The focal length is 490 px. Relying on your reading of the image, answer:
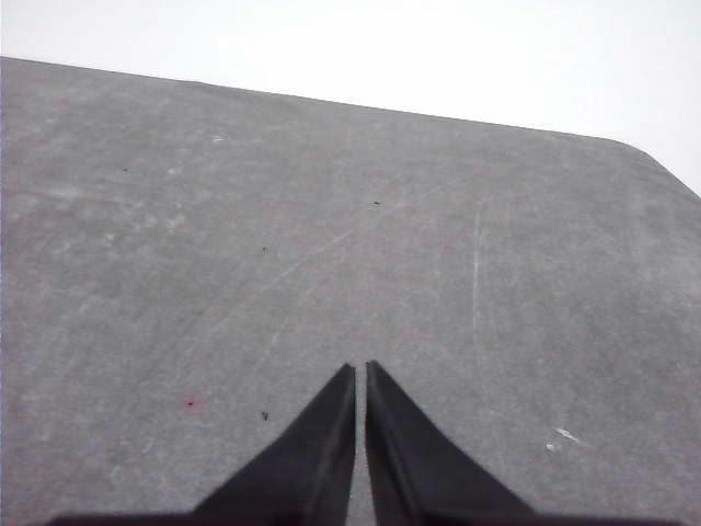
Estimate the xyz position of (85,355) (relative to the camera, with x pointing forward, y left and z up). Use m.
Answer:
(0.259, 0.142, -0.049)

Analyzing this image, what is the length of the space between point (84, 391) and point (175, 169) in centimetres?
25.7

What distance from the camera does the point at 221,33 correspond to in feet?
2.08

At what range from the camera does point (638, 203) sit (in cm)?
52.8

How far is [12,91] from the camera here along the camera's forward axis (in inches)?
21.90

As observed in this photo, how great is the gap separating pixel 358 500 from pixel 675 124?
2.286ft

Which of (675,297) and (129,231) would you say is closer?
(129,231)

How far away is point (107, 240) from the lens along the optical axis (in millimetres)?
346

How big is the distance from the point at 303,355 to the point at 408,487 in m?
0.21

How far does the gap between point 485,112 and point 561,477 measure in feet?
1.79

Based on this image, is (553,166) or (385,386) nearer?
(385,386)

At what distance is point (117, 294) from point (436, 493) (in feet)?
0.92

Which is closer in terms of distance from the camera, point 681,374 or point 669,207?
point 681,374

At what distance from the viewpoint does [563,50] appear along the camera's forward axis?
0.63m

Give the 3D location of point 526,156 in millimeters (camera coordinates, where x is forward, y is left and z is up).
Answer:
(607, -203, 129)

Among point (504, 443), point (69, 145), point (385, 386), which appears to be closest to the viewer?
point (385, 386)

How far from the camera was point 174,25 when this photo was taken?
631mm

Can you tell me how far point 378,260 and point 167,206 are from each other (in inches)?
6.83

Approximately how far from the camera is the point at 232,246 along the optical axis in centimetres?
36.1

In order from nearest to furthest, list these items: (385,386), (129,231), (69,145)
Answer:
(385,386) < (129,231) < (69,145)

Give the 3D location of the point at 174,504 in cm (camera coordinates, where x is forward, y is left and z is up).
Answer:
(20.2, 7.5, -9.9)

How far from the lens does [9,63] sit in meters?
0.64

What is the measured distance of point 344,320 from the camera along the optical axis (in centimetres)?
30.9
